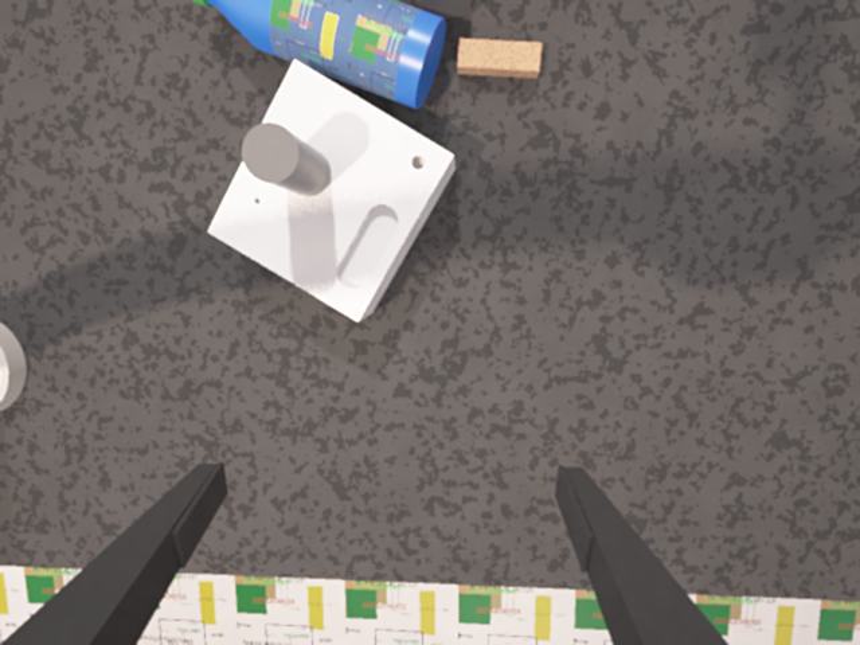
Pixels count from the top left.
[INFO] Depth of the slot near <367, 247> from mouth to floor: 0.008 m
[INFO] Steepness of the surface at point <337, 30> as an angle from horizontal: 16°
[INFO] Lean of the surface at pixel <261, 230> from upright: 90°
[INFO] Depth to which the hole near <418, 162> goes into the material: 0.012 m
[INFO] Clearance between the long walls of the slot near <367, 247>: 0.023 m
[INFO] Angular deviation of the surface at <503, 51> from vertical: 90°
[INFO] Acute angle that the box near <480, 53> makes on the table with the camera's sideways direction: 4°
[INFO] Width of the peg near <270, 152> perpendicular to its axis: 0.032 m
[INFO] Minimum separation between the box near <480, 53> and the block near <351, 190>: 0.060 m
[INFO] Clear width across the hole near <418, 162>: 0.010 m
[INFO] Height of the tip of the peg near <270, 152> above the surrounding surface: 0.067 m
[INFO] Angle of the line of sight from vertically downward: 9°
